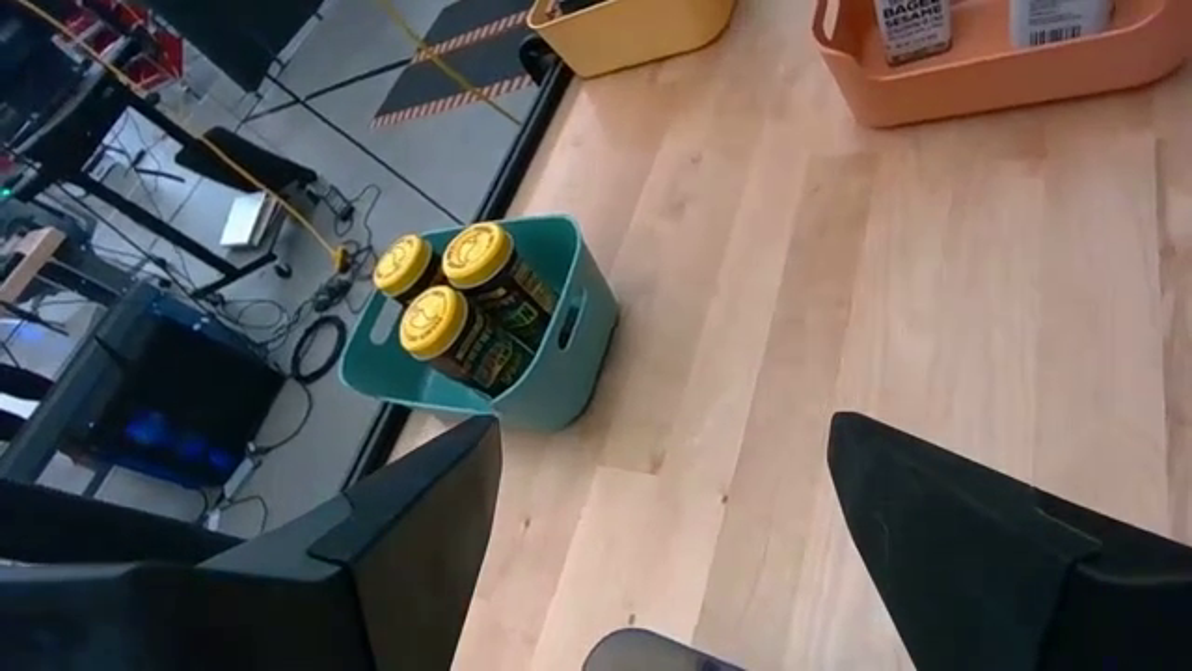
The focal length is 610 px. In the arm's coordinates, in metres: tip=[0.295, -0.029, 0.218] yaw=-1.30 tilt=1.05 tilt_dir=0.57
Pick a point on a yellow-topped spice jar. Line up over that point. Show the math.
Yellow-topped spice jar: pixel (487, 271)
Where the gripper would land: (849, 646)
Error right in the picture ≈ -0.162 m
Error up in the picture ≈ 0.218 m
Picture right, in the arm's axes = (cos(yaw), sin(yaw)) = (cos(-1.30), sin(-1.30)) = (0.267, -0.964)
Picture up, in the arm's axes = (-sin(yaw), cos(yaw)) = (0.964, 0.267)
Move = error right * picture right + error up * picture up = -0.162 * (0.267, -0.964) + 0.218 * (0.964, 0.267) = (0.167, 0.214) m
Target = tip + move = (0.295, -0.029) + (0.167, 0.214) = (0.462, 0.185) m
Length of the move = sqrt(0.167^2 + 0.214^2) = 0.271 m
Lined up before the move (within 0.02 m)? 0.271 >= 0.02, so no
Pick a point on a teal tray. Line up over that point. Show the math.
Teal tray: pixel (541, 403)
Where the gripper would land: (849, 646)
Error right in the picture ≈ -0.151 m
Error up in the picture ≈ 0.146 m
Picture right, in the arm's axes = (cos(yaw), sin(yaw)) = (cos(-1.30), sin(-1.30)) = (0.267, -0.964)
Picture up, in the arm's axes = (-sin(yaw), cos(yaw)) = (0.964, 0.267)
Move = error right * picture right + error up * picture up = -0.151 * (0.267, -0.964) + 0.146 * (0.964, 0.267) = (0.100, 0.185) m
Target = tip + move = (0.295, -0.029) + (0.100, 0.185) = (0.395, 0.156) m
Length of the move = sqrt(0.100^2 + 0.185^2) = 0.210 m
Lined up before the move (within 0.02 m)? 0.210 >= 0.02, so no
